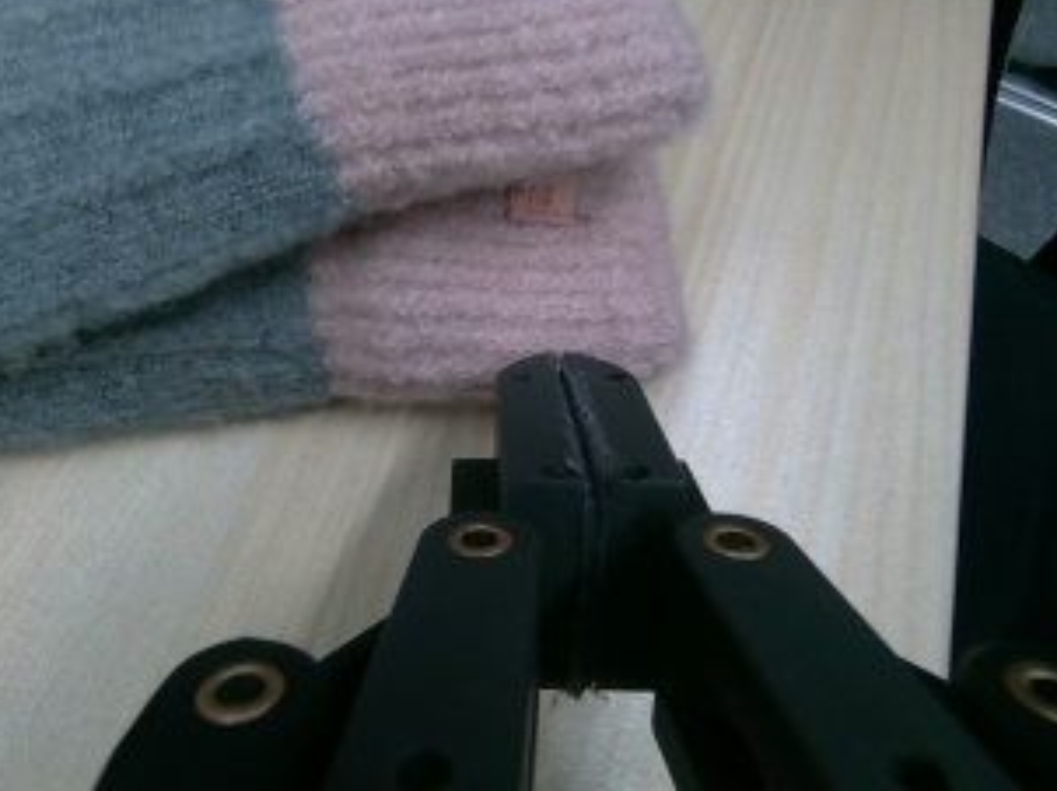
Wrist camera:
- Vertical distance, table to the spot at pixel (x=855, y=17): 0 centimetres.
